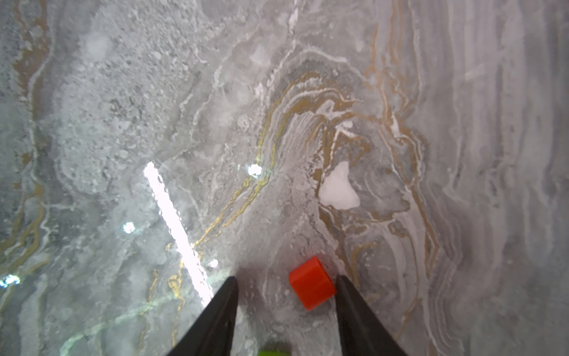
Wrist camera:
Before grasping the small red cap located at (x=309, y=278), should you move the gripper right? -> yes
